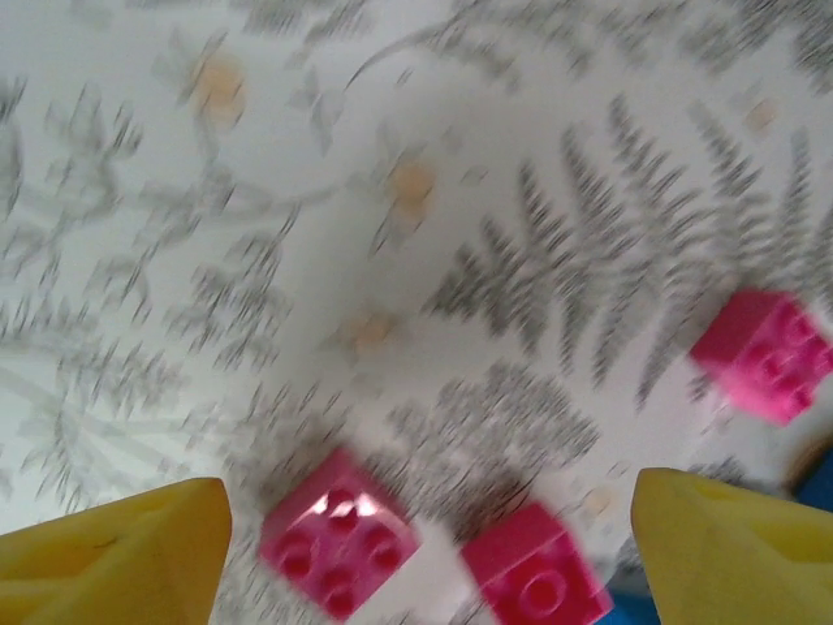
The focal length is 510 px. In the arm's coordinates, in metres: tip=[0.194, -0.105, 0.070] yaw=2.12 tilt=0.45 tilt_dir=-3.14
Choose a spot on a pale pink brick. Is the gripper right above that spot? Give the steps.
Pale pink brick: pixel (339, 534)
Where the gripper would land: (380, 415)
Gap right in the image ≈ -0.014 m
Gap up in the image ≈ -0.027 m
Image right, in the arm's axes = (cos(yaw), sin(yaw)) = (cos(2.12), sin(2.12)) = (-0.522, 0.853)
Image up, in the arm's axes = (-sin(yaw), cos(yaw)) = (-0.853, -0.522)
Move = gap right × image right + gap up × image up = -0.014 × (-0.522, 0.853) + (-0.027) × (-0.853, -0.522) = (0.030, 0.002) m
Goal = tip + move = (0.194, -0.105) + (0.030, 0.002) = (0.224, -0.103) m
Length of the move = √(0.030² + 0.002²) = 0.030 m
Lined up (within 0.02 m)? 0.030 ≥ 0.02, so no
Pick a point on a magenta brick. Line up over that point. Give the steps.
Magenta brick: pixel (536, 580)
Where the gripper would land: (380, 415)
Gap right in the image ≈ 0.041 m
Gap up in the image ≈ -0.046 m
Image right, in the arm's axes = (cos(yaw), sin(yaw)) = (cos(2.12), sin(2.12)) = (-0.522, 0.853)
Image up, in the arm's axes = (-sin(yaw), cos(yaw)) = (-0.853, -0.522)
Move = gap right × image right + gap up × image up = 0.041 × (-0.522, 0.853) + (-0.046) × (-0.853, -0.522) = (0.018, 0.059) m
Goal = tip + move = (0.194, -0.105) + (0.018, 0.059) = (0.212, -0.046) m
Length of the move = √(0.018² + 0.059²) = 0.062 m
Already lined up (within 0.02 m)? 0.062 ≥ 0.02, so no
